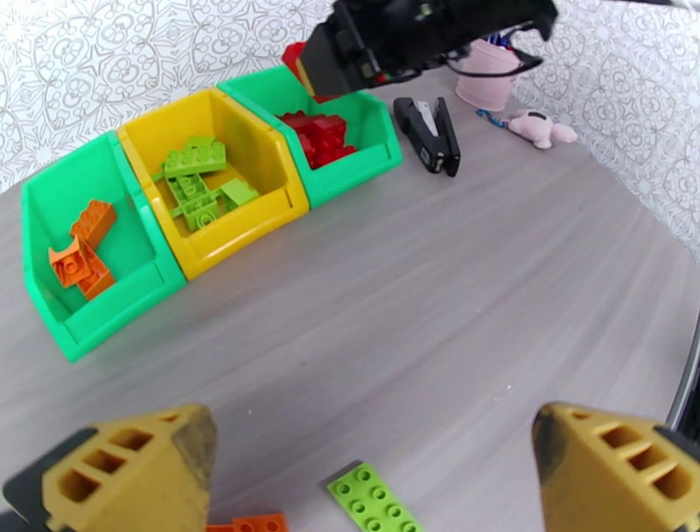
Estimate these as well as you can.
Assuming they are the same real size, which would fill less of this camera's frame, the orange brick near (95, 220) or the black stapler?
the black stapler
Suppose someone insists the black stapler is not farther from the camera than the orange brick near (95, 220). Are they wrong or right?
wrong
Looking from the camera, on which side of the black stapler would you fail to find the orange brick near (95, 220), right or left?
right
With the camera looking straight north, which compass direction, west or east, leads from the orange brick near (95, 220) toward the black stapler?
east
